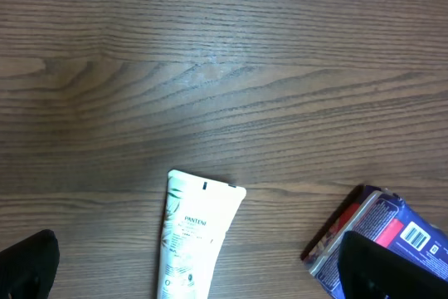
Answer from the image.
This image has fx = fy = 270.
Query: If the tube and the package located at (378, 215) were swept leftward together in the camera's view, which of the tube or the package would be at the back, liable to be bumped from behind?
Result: the package
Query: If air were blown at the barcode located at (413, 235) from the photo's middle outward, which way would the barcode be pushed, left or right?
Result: right
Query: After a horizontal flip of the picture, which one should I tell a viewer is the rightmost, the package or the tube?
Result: the tube
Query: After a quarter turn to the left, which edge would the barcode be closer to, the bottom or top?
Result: top
